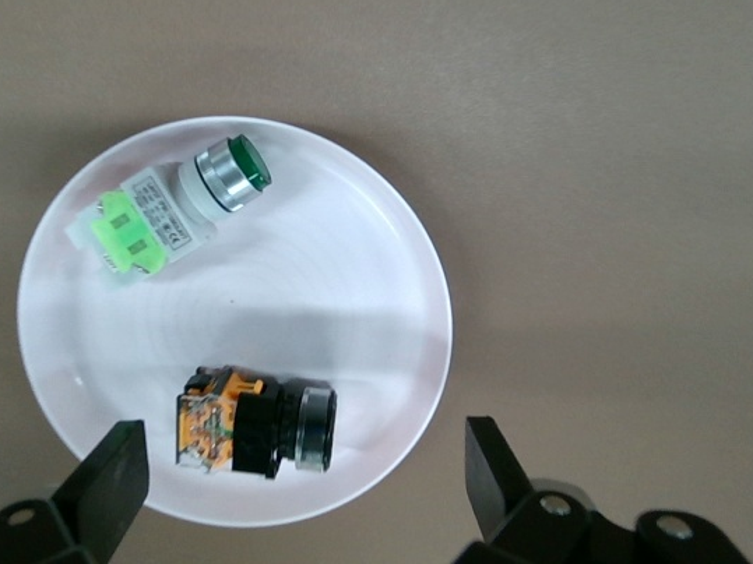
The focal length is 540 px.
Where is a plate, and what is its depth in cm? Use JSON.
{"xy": [317, 284], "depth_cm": 24.4}
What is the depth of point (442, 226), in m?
0.239
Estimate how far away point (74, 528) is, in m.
0.110
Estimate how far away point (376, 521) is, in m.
0.269
